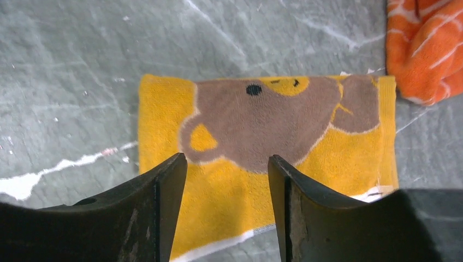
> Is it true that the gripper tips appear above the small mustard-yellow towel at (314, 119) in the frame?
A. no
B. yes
A. no
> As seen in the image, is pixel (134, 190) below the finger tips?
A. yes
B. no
A. yes
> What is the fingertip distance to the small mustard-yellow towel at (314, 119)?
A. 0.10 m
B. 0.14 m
A. 0.10 m
